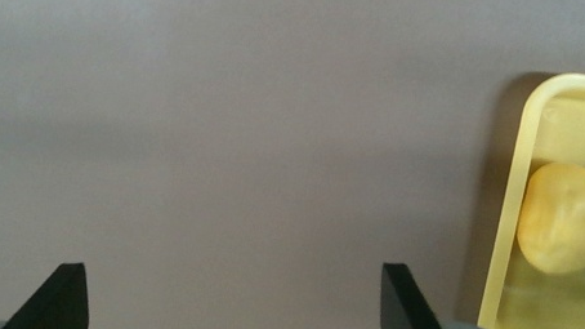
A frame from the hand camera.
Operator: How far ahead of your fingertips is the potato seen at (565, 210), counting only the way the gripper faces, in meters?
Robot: The potato seen at (565, 210) is 0.238 meters ahead.
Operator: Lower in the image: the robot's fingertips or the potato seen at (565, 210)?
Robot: In the image, the robot's fingertips appear lower than the potato seen at (565, 210).
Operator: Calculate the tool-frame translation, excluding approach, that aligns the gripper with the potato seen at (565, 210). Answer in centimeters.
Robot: Move 25.3 centimeters to the right and 4.3 centimeters down.
